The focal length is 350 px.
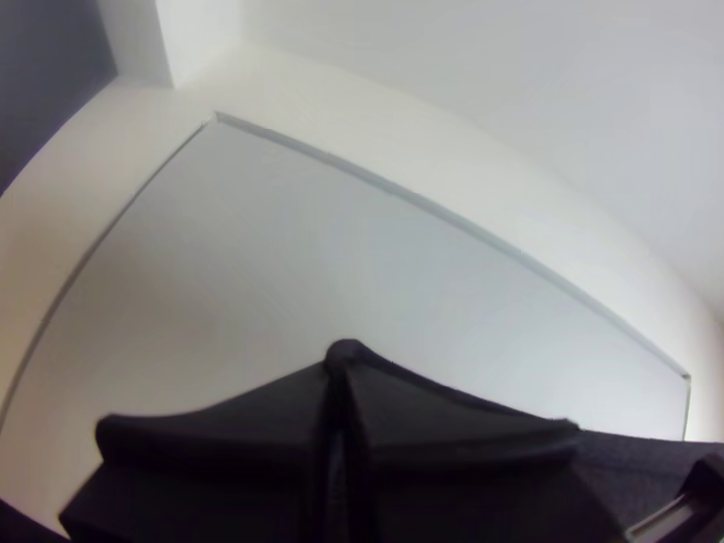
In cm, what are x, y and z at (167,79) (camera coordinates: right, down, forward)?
(-64.3, -65.8, 90.7)

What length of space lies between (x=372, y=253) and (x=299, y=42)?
0.790 metres

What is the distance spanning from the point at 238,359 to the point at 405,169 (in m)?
0.617

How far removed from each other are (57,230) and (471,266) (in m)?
1.104

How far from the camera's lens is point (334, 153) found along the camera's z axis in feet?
2.851

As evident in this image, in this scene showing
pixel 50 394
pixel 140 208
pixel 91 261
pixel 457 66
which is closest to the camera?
pixel 50 394

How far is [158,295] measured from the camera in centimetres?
65.8

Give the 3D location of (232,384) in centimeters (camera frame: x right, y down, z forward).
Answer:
(-24.6, 21.8, 60.8)

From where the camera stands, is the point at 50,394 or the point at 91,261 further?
the point at 91,261

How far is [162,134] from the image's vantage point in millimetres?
849

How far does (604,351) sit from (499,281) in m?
0.385

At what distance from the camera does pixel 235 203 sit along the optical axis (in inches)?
30.73

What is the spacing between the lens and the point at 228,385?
606 mm

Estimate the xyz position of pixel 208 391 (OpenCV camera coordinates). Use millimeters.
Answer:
(-293, 233, 594)

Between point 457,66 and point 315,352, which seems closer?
point 315,352

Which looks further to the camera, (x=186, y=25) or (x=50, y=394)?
(x=186, y=25)

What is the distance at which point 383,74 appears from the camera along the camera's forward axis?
965 millimetres

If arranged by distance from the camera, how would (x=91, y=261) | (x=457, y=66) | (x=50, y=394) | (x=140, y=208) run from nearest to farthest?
(x=50, y=394) → (x=91, y=261) → (x=140, y=208) → (x=457, y=66)

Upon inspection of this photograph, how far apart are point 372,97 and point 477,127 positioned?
1.118 feet

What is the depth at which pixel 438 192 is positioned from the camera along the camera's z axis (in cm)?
86.1

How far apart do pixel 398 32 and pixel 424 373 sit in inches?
35.35

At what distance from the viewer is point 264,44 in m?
1.026

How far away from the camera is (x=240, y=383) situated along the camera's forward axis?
2.007ft
